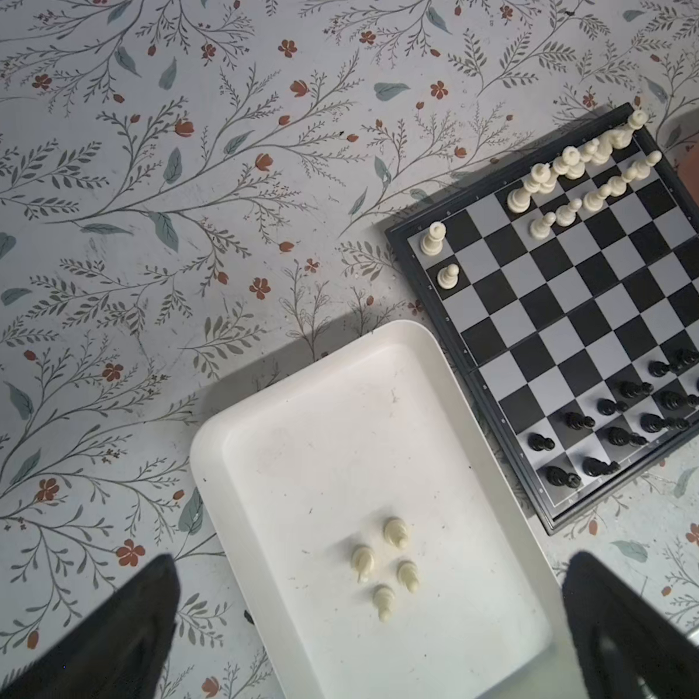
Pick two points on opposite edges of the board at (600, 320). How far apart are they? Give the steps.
True span ≈ 24.6 cm
Opposite edges: (512, 164), (673, 449)
Apparent span = √((673 − 512)² + (449 − 164)²) = 327 px
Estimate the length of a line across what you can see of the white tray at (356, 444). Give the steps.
True span ≈ 19.1 cm
Opposite edges: (256, 625), (513, 497)
Apparent span = √((513 − 256)² + (625 − 497)²) = 287 px
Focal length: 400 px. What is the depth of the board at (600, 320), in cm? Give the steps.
Depth = focal length × true span / apparent span = 400 × 24.6 / 327 = 30.1 cm
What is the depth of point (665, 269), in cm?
32.4
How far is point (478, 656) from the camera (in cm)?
28.8
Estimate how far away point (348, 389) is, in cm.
31.1
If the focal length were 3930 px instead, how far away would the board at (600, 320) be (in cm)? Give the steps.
Depth = focal length × true span / apparent span = 3930 × 24.6 / 327 = 295.7 cm
